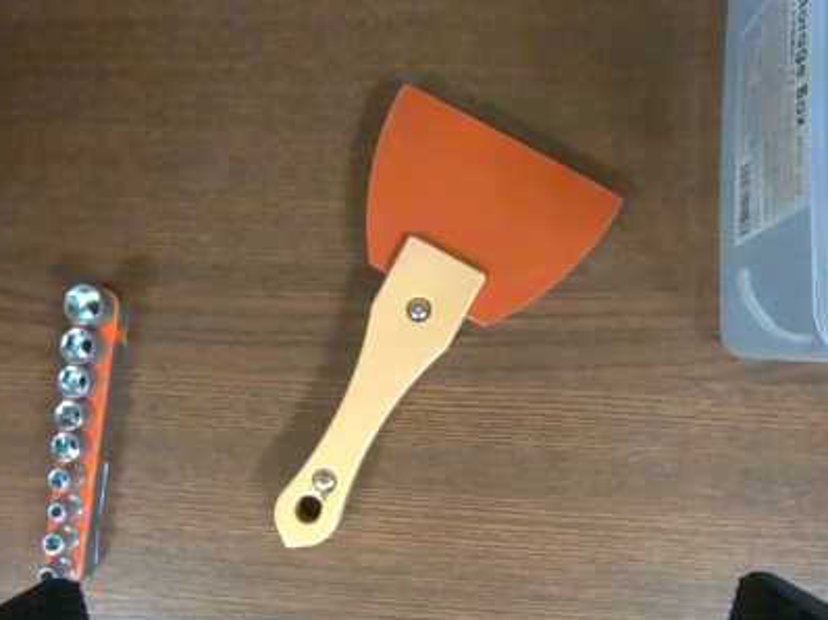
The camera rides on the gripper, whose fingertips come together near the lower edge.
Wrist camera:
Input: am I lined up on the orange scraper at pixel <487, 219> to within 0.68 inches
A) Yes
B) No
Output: B)
